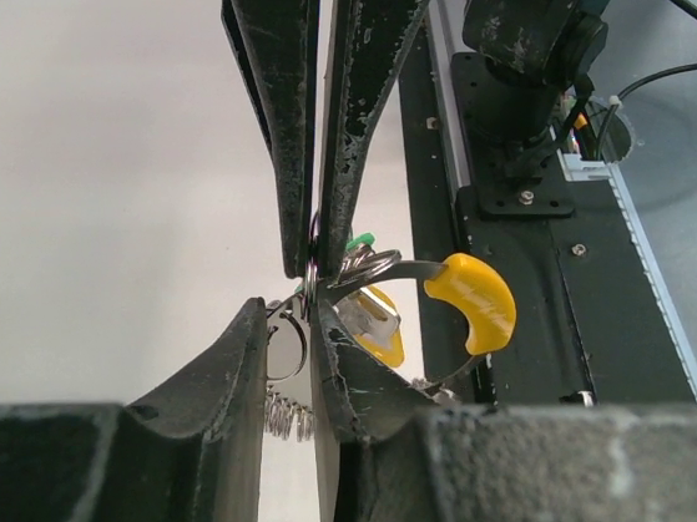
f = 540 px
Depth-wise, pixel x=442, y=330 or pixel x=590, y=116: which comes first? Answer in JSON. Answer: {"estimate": "pixel x=442, y=330"}
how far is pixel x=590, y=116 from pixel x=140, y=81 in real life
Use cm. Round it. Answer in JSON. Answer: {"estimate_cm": 42}
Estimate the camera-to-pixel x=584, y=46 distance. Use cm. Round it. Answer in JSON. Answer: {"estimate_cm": 35}
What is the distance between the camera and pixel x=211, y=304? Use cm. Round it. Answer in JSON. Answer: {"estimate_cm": 37}
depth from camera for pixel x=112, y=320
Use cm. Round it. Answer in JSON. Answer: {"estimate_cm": 36}
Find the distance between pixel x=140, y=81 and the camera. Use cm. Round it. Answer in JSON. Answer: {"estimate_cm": 51}
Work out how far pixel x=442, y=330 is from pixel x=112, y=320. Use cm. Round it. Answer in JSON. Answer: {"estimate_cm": 23}
